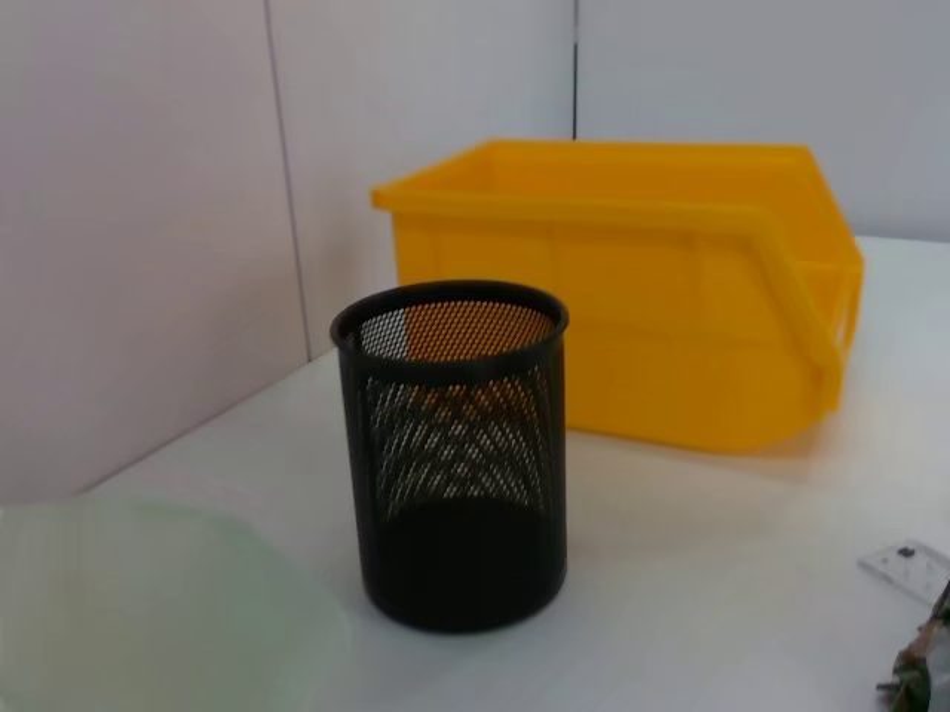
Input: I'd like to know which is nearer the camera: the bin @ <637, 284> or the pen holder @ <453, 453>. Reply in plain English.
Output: Between the bin @ <637, 284> and the pen holder @ <453, 453>, the one that comes first in depth is the pen holder.
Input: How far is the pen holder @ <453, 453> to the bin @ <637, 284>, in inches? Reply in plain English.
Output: The direct distance between the pen holder @ <453, 453> and the bin @ <637, 284> works out to 5.7in.
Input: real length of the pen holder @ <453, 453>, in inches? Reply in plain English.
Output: The longest side of the pen holder @ <453, 453> is approximately 5.1in.
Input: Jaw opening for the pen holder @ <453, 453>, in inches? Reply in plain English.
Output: The real width of the pen holder @ <453, 453> is roughly 3.0in.
